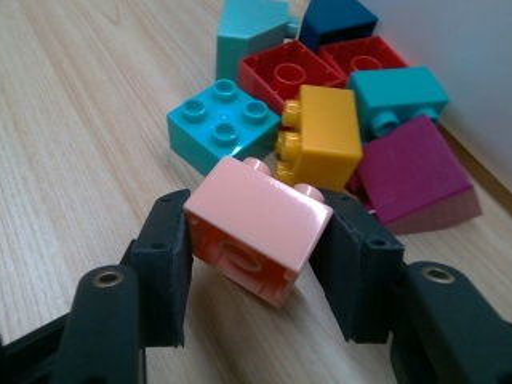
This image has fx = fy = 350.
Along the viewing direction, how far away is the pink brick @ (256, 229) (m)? 0.079m.
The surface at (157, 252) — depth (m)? 0.068m.
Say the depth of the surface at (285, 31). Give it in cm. 15.3cm.
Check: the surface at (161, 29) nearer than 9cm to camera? No.
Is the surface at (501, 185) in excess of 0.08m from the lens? Yes.
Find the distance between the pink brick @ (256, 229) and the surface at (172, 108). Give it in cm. 9.8cm.
